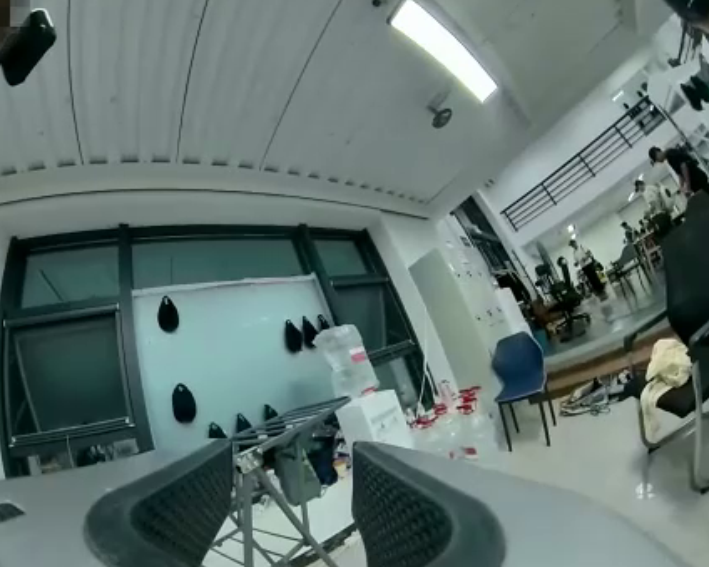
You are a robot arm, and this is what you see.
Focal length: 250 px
<question>is the point at [360, 413] behind the point at [398, 148] depth-wise
[1] No
[2] Yes</question>
<answer>1</answer>
<question>The point at [106, 107] is how far from the camera?
[1] 3 ft
[2] 2 ft</question>
<answer>1</answer>
<question>Okay, the point at [101, 345] versus the point at [104, 265]: which one's closer to the camera?
[1] the point at [104, 265]
[2] the point at [101, 345]</question>
<answer>2</answer>
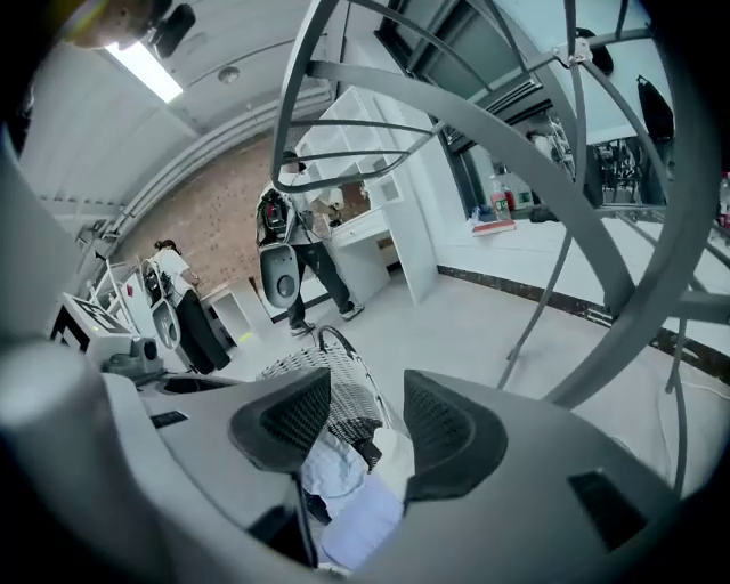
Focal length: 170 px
<question>is the point at [219, 183] behind the point at [290, 364] depth-wise
[1] Yes
[2] No</question>
<answer>1</answer>
<question>The point at [485, 228] is how far from the camera?
[1] 13 ft
[2] 6 ft
[3] 3 ft
[4] 27 ft</question>
<answer>3</answer>
<question>Okay, the point at [238, 233] versus the point at [366, 407]: which one's closer to the camera?
[1] the point at [366, 407]
[2] the point at [238, 233]</question>
<answer>1</answer>
